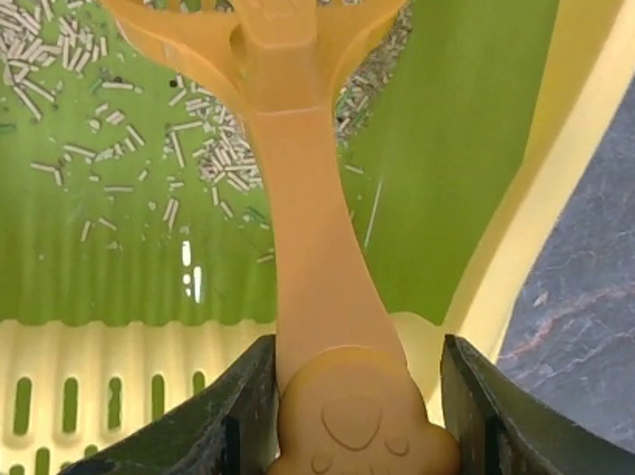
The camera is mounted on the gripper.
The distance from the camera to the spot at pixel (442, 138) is 249mm.
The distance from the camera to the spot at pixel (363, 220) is 276mm.
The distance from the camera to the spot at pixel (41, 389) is 175mm.
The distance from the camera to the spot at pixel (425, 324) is 201mm.
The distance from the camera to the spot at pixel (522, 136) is 201mm.
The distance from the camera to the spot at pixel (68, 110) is 232mm.
